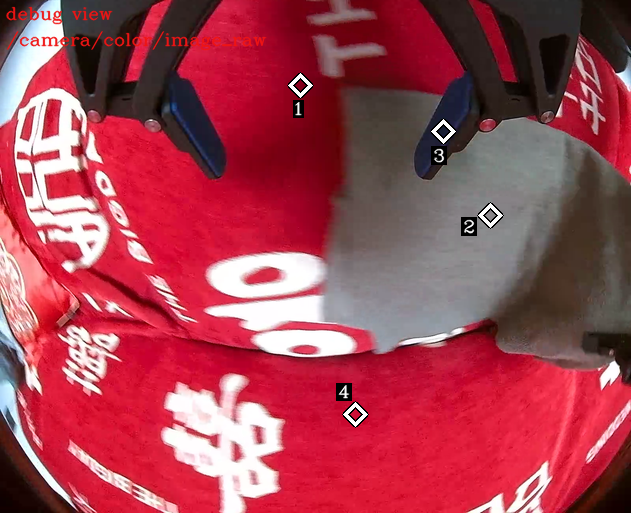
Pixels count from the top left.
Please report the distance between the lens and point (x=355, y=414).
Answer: About 240 mm.
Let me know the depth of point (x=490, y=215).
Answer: About 176 mm.
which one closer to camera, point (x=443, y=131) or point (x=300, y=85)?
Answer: Point (x=443, y=131).
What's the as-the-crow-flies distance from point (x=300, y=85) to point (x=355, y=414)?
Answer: About 328 mm.
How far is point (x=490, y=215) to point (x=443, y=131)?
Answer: About 142 mm.
